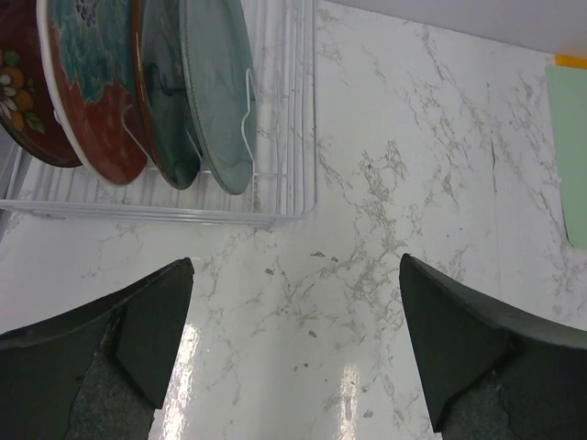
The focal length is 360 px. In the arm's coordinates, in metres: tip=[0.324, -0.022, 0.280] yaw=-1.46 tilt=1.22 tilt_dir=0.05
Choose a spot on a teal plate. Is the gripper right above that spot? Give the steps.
Teal plate: pixel (215, 37)
Spot straight below the gripper: (261, 315)
Offset right in the picture ≈ -0.058 m
Offset up in the picture ≈ 0.239 m
Picture right, in the arm's axes = (cos(yaw), sin(yaw)) = (cos(-1.46), sin(-1.46)) = (0.111, -0.994)
Picture up, in the arm's axes = (-sin(yaw), cos(yaw)) = (0.994, 0.111)
Move = offset right × picture right + offset up × picture up = -0.058 × (0.111, -0.994) + 0.239 × (0.994, 0.111) = (0.231, 0.084) m
Target = tip + move = (0.324, -0.022) + (0.231, 0.084) = (0.555, 0.062) m
Length of the move = √(0.231² + 0.084²) = 0.246 m
Lined up (within 0.02 m)? 0.246 ≥ 0.02, so no
